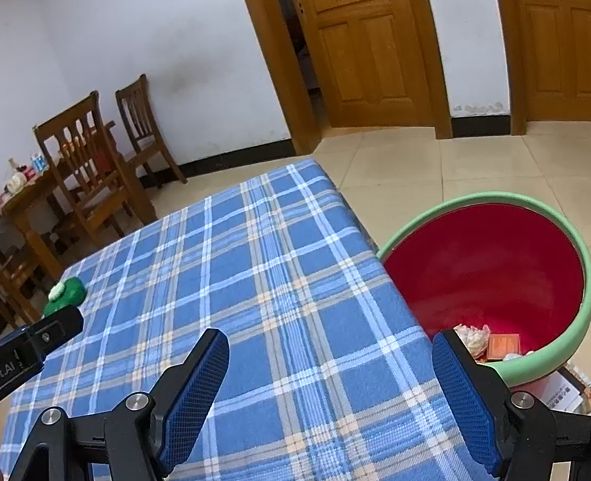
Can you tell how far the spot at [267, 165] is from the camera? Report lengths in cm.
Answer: 216.6 centimetres
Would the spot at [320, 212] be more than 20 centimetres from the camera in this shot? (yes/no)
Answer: Yes
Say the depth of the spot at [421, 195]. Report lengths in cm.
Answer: 134.5 centimetres
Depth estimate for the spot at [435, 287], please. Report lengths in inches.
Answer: 17.1 inches
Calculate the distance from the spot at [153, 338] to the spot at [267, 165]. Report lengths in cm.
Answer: 193.8 centimetres
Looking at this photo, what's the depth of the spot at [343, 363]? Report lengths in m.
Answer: 0.228 metres
